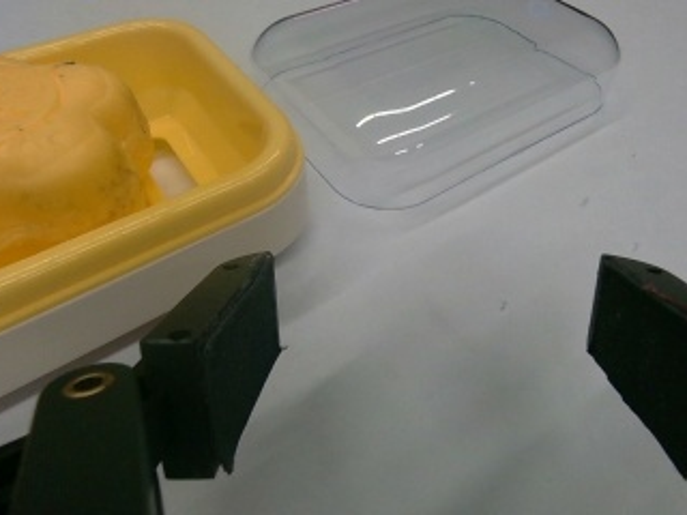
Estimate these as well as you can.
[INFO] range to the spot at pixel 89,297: 103 millimeters
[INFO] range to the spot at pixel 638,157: 163 millimeters
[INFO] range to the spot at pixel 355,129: 177 millimeters
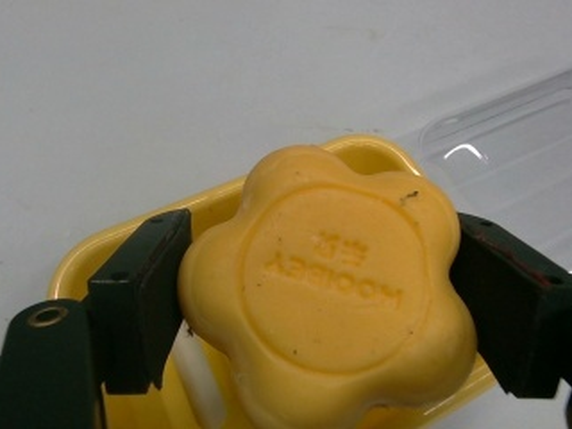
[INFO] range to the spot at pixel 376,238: 72 millimeters
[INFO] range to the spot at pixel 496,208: 175 millimeters
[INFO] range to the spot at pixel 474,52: 222 millimeters
